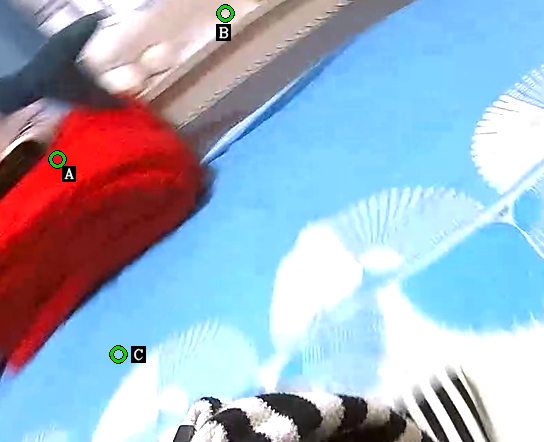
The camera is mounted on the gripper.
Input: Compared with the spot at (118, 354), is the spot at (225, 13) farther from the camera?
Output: yes
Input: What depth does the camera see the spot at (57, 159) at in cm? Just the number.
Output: 90.7
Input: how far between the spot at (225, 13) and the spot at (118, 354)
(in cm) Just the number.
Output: 100.5
